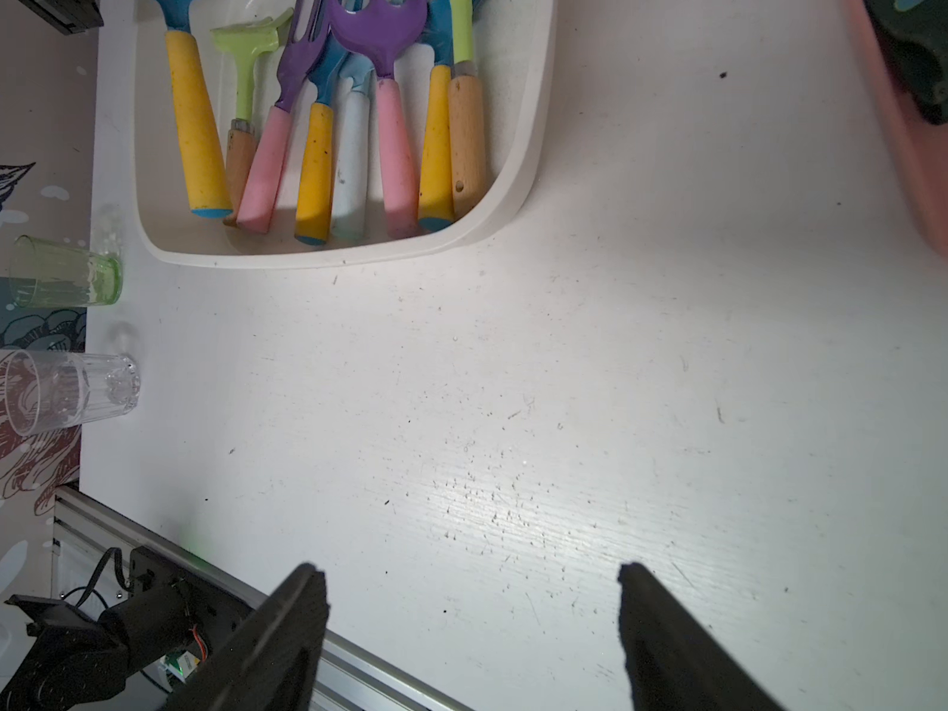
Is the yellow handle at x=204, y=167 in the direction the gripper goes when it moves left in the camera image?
Yes.
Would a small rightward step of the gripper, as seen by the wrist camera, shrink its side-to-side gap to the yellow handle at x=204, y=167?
No.
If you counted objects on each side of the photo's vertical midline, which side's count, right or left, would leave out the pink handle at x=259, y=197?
Right.
